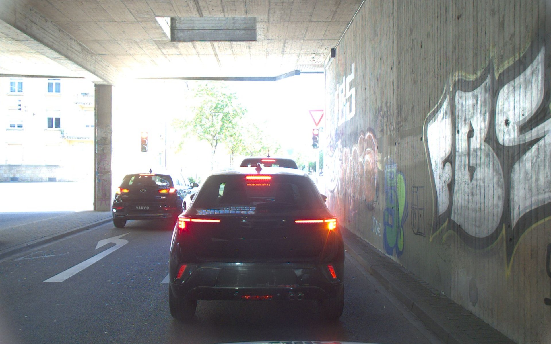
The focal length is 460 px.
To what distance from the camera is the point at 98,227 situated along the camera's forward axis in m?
12.0

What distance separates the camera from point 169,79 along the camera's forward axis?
57.2ft

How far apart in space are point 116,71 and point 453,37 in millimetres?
12919

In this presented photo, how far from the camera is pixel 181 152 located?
6402cm

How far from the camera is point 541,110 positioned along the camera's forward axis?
3700 millimetres

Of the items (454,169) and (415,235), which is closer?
(454,169)

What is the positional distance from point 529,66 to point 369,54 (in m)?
5.82

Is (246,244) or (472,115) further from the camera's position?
(472,115)

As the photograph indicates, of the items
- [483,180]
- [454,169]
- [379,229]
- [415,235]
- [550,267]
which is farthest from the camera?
[379,229]

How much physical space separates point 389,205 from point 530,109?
4.32 metres

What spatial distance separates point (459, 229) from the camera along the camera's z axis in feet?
17.1

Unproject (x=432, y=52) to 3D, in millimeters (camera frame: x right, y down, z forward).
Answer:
(1970, -1443, 6005)

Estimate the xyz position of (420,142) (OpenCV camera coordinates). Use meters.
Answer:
(1.97, -0.36, 6.51)

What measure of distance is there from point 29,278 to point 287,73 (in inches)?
480

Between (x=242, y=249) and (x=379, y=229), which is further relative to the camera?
(x=379, y=229)

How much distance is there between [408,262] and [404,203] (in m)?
0.84

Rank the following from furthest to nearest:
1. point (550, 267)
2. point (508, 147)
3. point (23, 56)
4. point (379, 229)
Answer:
point (23, 56) → point (379, 229) → point (508, 147) → point (550, 267)

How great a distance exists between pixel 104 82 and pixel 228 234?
11903mm

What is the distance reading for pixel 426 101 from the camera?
625cm

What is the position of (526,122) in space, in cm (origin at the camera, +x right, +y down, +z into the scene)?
(210, -38, 393)

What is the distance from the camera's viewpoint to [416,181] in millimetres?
6627

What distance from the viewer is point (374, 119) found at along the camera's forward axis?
9.11 meters

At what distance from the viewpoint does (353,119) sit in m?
11.1
